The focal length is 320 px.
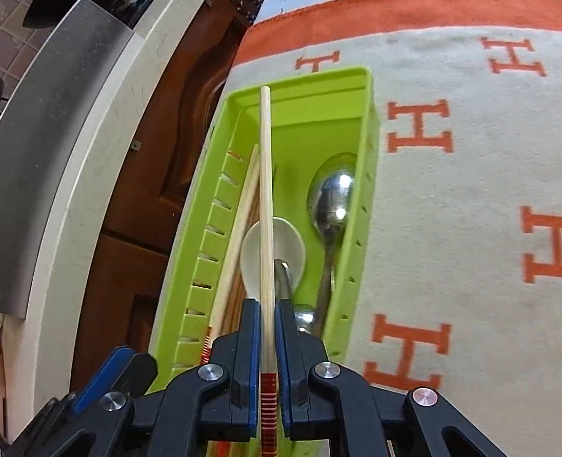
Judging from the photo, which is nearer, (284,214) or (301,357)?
(301,357)

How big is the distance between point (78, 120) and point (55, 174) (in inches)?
2.45

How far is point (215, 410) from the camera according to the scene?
2.66 inches

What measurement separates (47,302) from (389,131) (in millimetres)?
295

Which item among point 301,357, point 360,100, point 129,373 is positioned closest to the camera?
point 301,357

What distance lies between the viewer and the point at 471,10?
191mm

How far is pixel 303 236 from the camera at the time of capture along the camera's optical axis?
21.1 centimetres

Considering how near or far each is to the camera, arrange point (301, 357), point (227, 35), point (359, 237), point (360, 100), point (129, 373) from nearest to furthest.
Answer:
point (301, 357) < point (129, 373) < point (359, 237) < point (360, 100) < point (227, 35)

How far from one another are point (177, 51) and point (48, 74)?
0.152m

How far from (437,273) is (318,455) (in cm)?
13.0

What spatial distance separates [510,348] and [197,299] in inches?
7.91

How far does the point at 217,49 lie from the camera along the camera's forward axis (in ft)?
1.229

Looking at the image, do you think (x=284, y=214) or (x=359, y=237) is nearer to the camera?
(x=359, y=237)

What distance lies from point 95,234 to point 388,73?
0.913 ft

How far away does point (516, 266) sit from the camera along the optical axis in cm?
13.8

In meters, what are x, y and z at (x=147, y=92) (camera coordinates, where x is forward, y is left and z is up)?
(0.273, 0.131, 0.137)

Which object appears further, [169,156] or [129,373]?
[169,156]

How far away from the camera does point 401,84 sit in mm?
209

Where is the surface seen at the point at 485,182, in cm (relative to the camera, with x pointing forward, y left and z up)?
(16.0, -12.4, 2.8)

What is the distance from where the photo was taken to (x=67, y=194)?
22.5 cm

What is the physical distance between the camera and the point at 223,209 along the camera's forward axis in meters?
0.230

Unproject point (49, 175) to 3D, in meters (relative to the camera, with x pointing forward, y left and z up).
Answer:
(0.242, 0.223, 0.052)

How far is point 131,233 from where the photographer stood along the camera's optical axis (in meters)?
0.296
